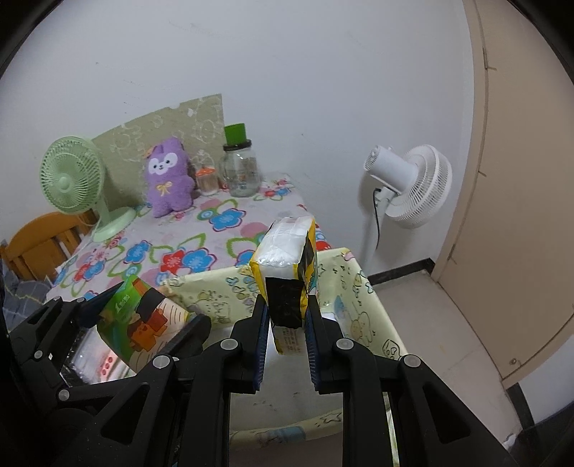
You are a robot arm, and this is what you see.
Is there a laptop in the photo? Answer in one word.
No
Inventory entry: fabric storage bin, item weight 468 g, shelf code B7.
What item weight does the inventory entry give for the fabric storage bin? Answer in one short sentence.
The item weight is 468 g.
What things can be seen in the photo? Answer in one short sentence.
There are two fans, a purple soft toy, a jar with a green lid, a flowered table covering and a pale bin.
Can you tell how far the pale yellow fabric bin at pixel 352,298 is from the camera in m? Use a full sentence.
The camera's distance to the pale yellow fabric bin at pixel 352,298 comes out to 0.196 metres.
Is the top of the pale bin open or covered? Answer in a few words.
Open at the top
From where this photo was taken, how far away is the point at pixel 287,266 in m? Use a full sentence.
The point at pixel 287,266 lies at roughly 0.093 metres from the camera.
